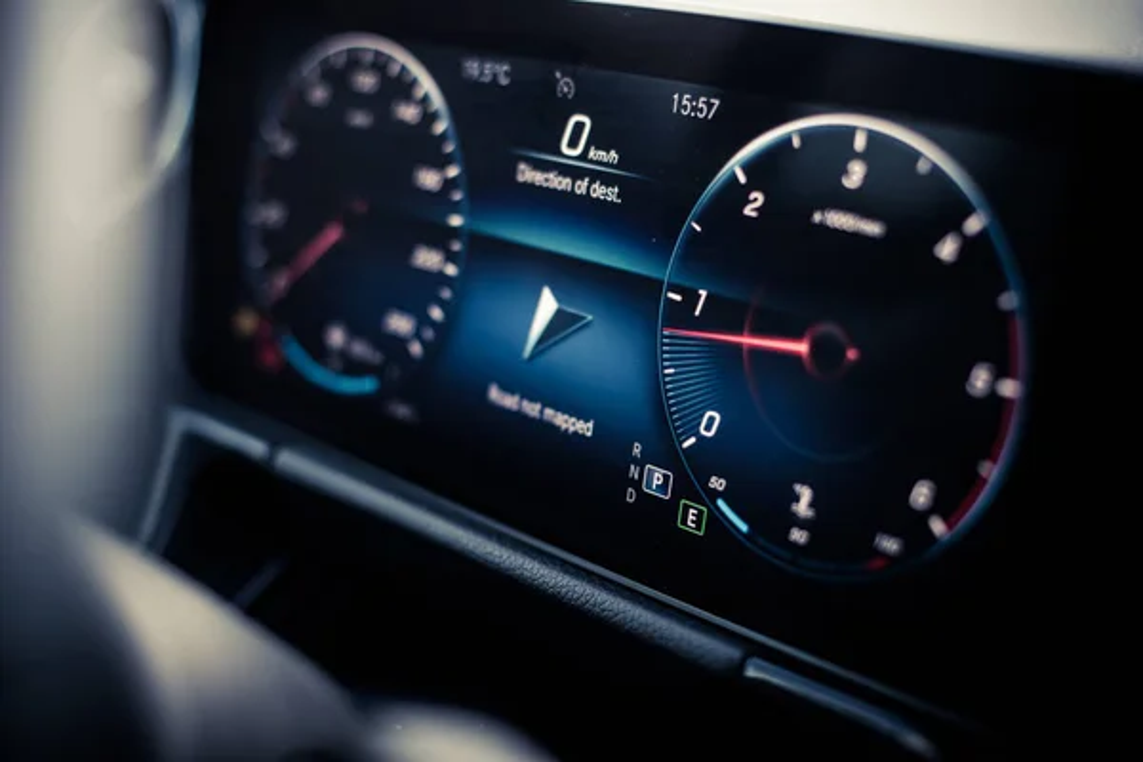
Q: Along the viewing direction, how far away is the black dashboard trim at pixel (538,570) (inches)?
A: 17.8
